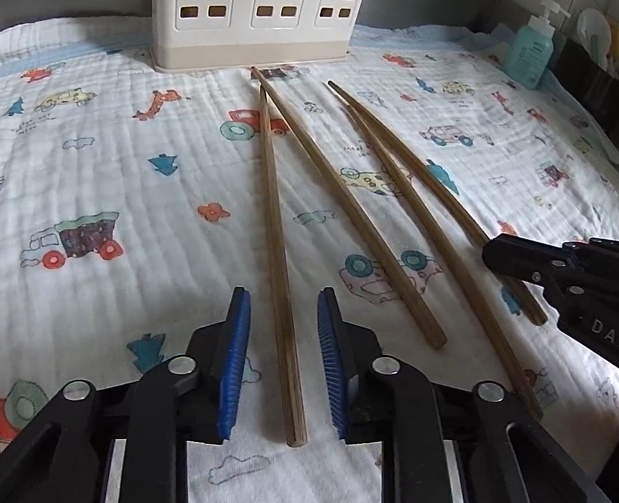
- measured depth of the spot at <484, 156>: 261 mm
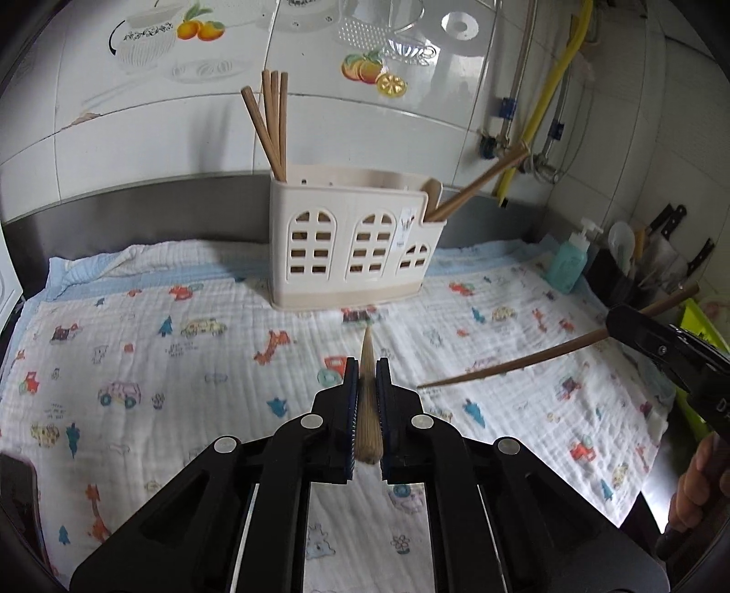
- measured depth of the spot at <433, 129>: 379 mm
